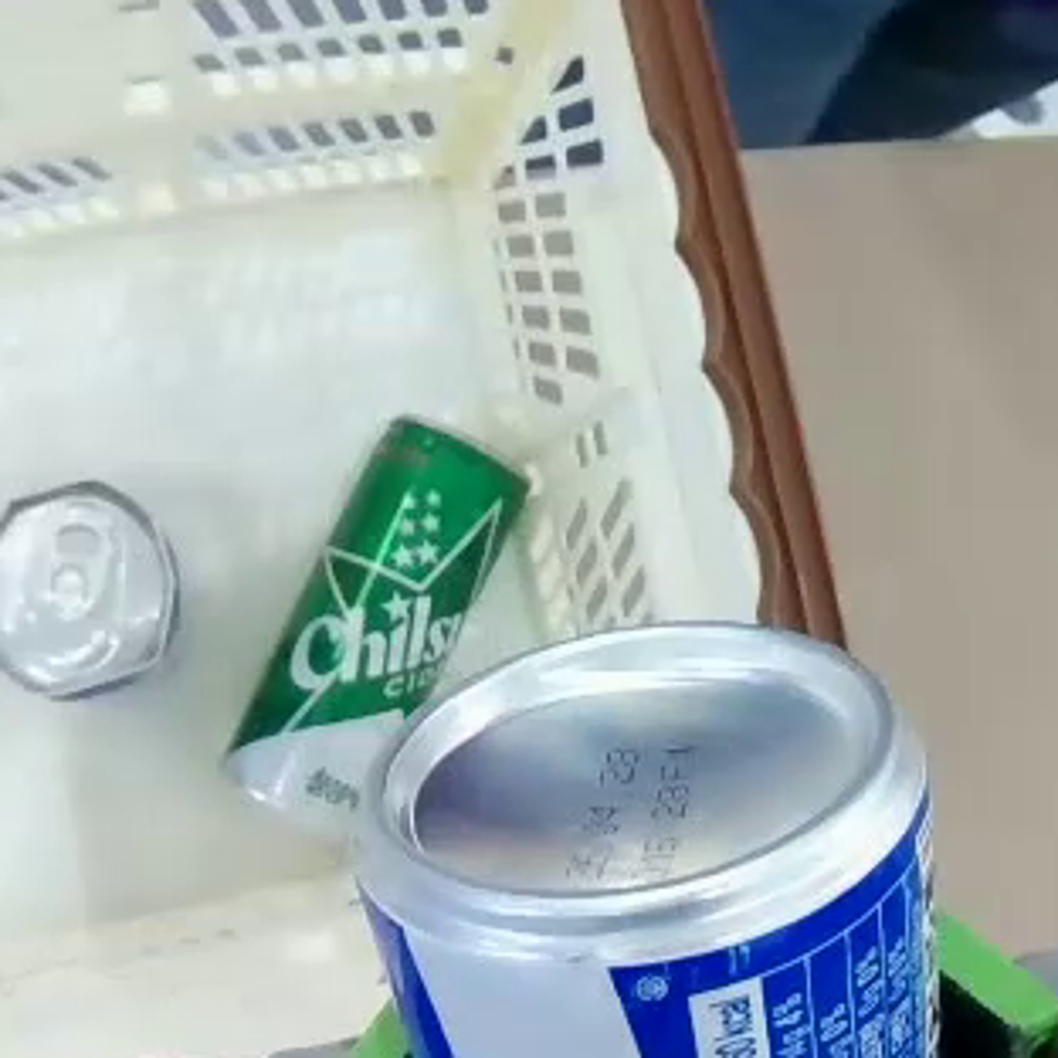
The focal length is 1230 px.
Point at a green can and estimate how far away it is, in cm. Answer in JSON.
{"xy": [378, 615], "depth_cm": 37.1}
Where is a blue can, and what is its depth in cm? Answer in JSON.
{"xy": [673, 998], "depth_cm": 8.6}
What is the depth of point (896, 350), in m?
0.495
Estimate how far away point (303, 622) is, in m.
0.371
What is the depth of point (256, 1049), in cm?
23.1
